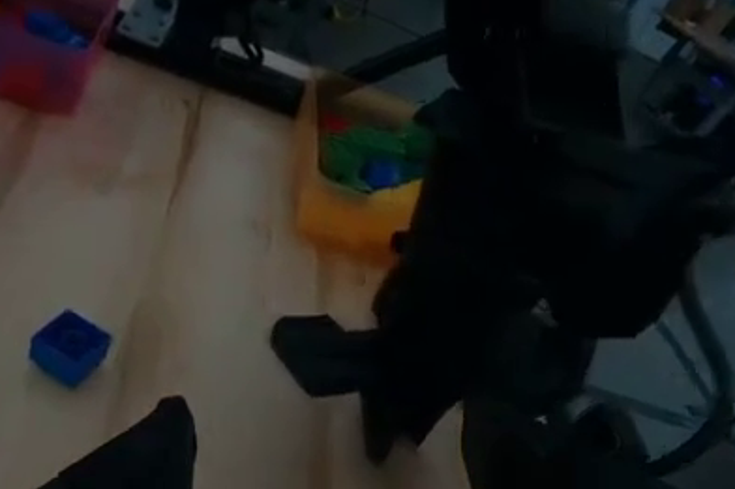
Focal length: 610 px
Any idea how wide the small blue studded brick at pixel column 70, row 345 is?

3.7 cm

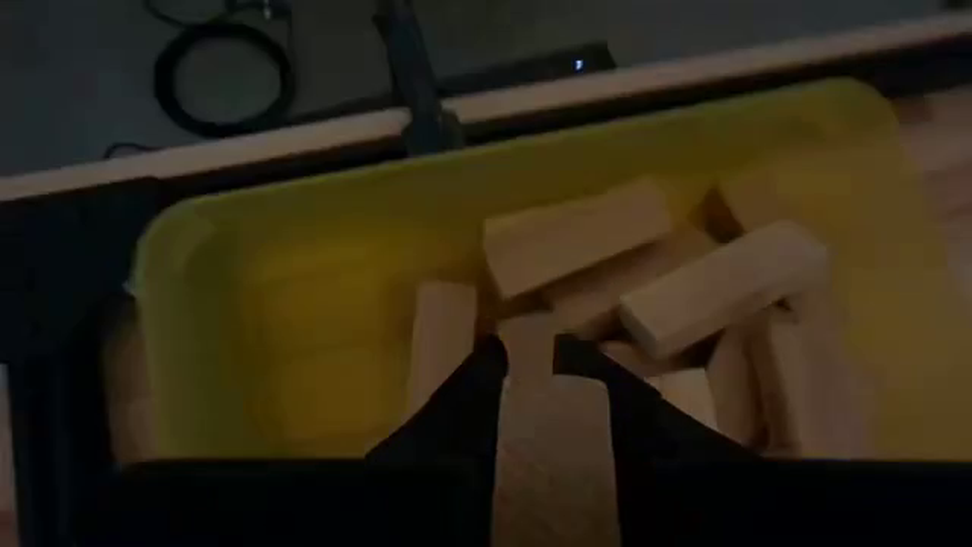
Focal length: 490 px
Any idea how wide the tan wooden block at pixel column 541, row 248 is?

2.6 cm

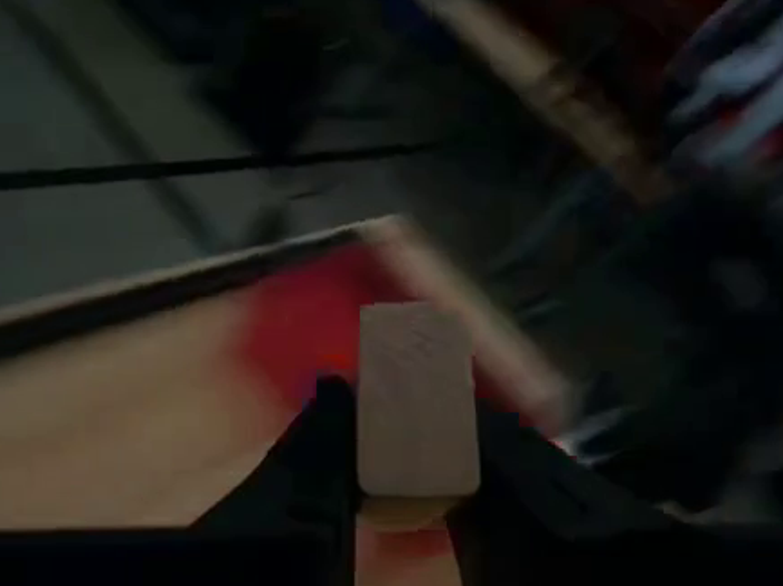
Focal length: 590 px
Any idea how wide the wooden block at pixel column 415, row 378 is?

1.5 cm

